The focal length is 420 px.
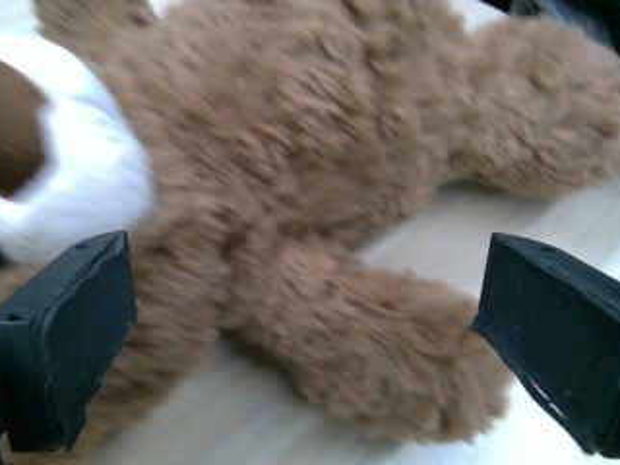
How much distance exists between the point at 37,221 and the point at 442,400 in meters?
0.13

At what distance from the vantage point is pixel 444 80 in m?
0.18

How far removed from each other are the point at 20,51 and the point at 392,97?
0.414 feet

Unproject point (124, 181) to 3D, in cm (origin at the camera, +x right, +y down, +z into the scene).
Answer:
(-5.4, -1.5, 11.7)

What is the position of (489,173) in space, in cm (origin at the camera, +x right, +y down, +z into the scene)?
(8.4, -2.8, 20.8)

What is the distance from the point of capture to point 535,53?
0.20m

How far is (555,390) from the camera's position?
0.08 metres

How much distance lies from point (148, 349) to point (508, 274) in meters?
0.10

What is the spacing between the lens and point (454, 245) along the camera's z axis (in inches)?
8.62

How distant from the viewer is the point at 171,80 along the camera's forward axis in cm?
14.1

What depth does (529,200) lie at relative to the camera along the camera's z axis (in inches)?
9.63

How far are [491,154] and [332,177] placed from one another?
0.08 meters

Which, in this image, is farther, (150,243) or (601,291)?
(150,243)

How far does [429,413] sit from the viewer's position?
0.14m

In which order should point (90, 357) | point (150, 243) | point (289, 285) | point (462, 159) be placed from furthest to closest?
1. point (462, 159)
2. point (289, 285)
3. point (150, 243)
4. point (90, 357)

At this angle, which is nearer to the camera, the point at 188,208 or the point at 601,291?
the point at 601,291

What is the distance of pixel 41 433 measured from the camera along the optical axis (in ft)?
0.19

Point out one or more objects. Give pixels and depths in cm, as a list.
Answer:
- white muzzle [22,146]: 10.7 cm
